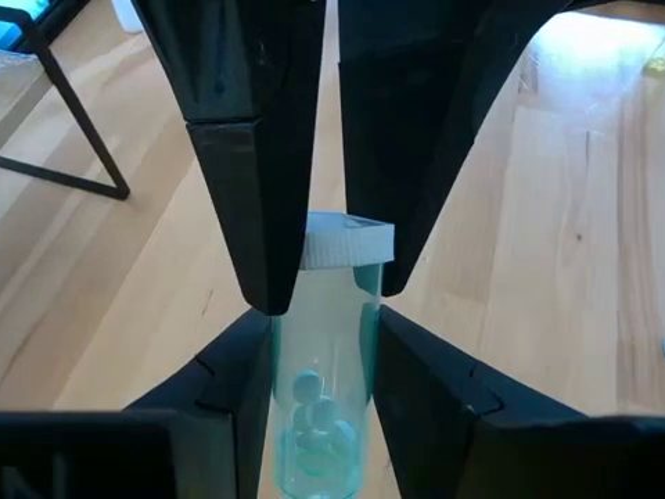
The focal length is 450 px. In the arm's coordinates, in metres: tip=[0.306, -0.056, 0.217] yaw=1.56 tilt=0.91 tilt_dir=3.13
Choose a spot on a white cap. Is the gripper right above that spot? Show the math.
White cap: pixel (349, 241)
Going straight down, the gripper lands at: (319, 332)
Gap right in the picture ≈ 0.004 m
Gap up in the picture ≈ 0.004 m
Picture right, in the arm's axes = (cos(yaw), sin(yaw)) = (cos(1.56), sin(1.56)) = (0.011, 1.000)
Picture up, in the arm's axes = (-sin(yaw), cos(yaw)) = (-1.000, 0.011)
Move = gap right * picture right + gap up * picture up = 0.004 * (0.011, 1.000) + 0.004 * (-1.000, 0.011) = (-0.004, 0.004) m
Goal = tip + move = (0.306, -0.056) + (-0.004, 0.004) = (0.302, -0.052) m
Length of the move = sqrt((-0.004)^2 + 0.004^2) = 0.006 m
Lined up (within 0.02 m)? 0.006 < 0.02, so yes
